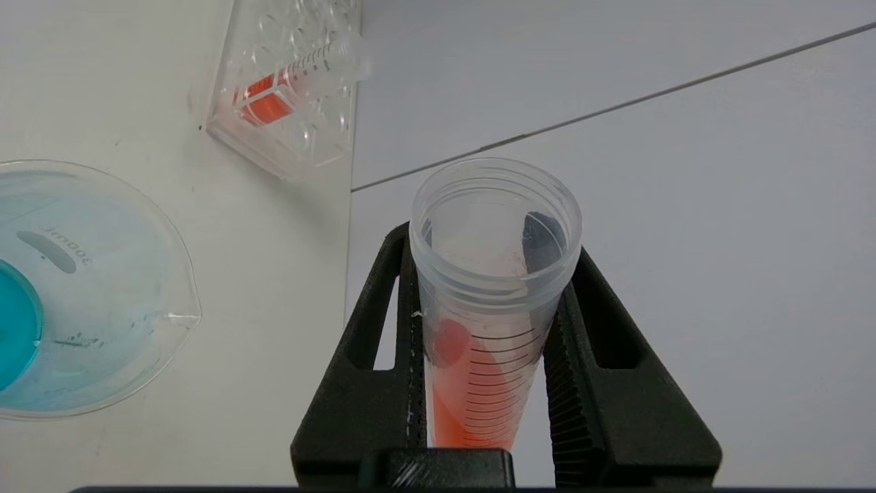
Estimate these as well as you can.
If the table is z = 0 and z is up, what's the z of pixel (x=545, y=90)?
about 22.1 cm

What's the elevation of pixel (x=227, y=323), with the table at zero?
about 0.0 cm

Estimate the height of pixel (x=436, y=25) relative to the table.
about 10.9 cm

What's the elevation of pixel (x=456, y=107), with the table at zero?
about 12.9 cm

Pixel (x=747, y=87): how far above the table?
about 37.0 cm

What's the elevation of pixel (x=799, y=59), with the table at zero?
about 40.6 cm

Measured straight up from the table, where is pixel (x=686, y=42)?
about 34.3 cm

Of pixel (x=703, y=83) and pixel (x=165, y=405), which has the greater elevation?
pixel (x=703, y=83)

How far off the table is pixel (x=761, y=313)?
about 33.0 cm

